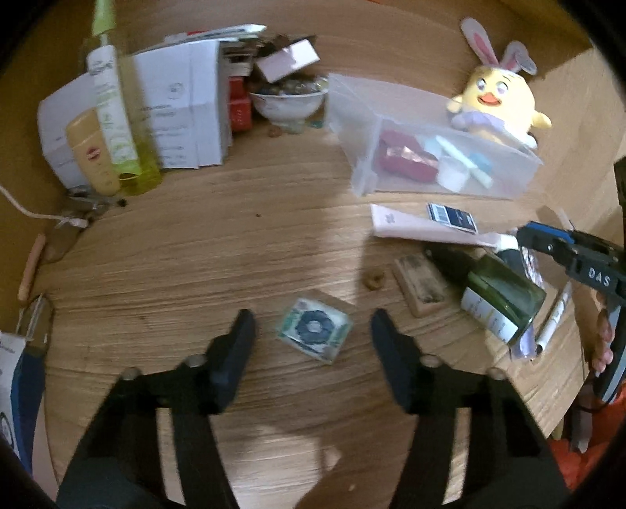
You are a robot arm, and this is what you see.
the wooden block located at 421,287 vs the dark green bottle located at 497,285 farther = the wooden block
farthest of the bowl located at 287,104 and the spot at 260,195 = the bowl located at 287,104
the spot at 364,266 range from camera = 6.3 inches
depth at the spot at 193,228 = 6.7 inches
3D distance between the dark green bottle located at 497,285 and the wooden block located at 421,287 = 1.9 inches
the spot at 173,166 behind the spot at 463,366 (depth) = 3.9 inches
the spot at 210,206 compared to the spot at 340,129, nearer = the spot at 210,206
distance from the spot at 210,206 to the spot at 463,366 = 8.7 inches
